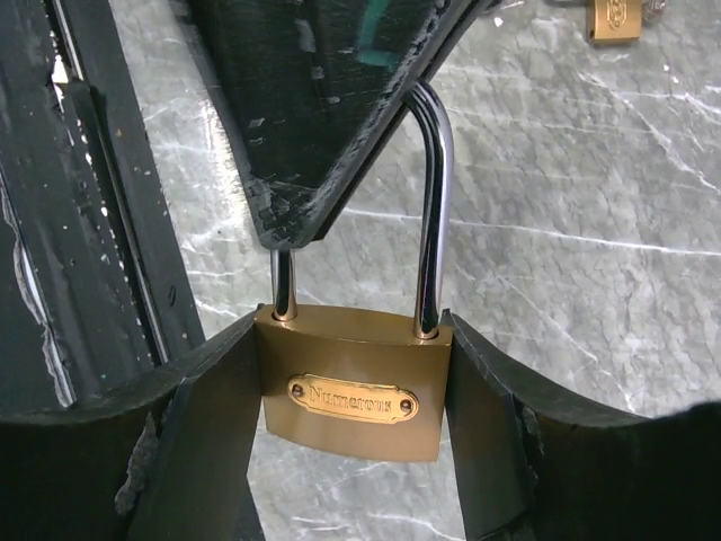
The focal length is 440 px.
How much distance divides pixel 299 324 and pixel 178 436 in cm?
5.4

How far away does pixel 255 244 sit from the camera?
1.013 feet

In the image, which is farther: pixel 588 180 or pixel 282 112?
pixel 588 180

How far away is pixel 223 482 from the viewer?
9.8 centimetres

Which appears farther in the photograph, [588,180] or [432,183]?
[588,180]

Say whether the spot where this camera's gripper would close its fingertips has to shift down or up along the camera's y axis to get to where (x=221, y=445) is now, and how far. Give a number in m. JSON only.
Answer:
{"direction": "down", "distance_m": 0.020}

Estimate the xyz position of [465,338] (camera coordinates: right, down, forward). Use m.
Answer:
(0.025, 0.018, 0.115)

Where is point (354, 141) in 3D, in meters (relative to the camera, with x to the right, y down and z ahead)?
(-0.003, -0.026, 0.091)

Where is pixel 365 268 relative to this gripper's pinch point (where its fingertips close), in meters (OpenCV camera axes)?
(0.003, -0.018, 0.161)

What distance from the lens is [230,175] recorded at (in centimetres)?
30.6

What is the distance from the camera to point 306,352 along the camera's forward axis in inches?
4.86

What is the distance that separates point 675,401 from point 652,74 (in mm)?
233

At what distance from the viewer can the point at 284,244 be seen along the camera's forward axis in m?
0.104

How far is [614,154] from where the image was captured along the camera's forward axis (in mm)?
308

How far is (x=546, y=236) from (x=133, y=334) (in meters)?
0.299

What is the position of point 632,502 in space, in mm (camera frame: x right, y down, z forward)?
(26, 23, 43)

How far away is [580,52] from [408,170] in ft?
0.475

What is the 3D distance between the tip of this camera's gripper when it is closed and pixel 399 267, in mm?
164

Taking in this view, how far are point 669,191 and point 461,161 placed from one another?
0.149 metres

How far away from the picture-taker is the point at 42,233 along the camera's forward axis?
304 millimetres

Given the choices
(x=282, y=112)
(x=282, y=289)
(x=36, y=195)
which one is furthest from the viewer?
(x=36, y=195)

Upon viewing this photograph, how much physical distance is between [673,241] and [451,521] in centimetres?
25.6

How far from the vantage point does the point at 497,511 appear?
0.077 metres

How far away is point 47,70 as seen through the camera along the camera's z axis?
0.986ft

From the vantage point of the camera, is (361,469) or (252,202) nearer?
(252,202)

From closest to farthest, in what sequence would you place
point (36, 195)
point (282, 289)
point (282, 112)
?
1. point (282, 112)
2. point (282, 289)
3. point (36, 195)

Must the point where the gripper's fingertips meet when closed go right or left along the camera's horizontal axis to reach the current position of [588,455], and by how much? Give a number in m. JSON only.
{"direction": "right", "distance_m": 0.029}
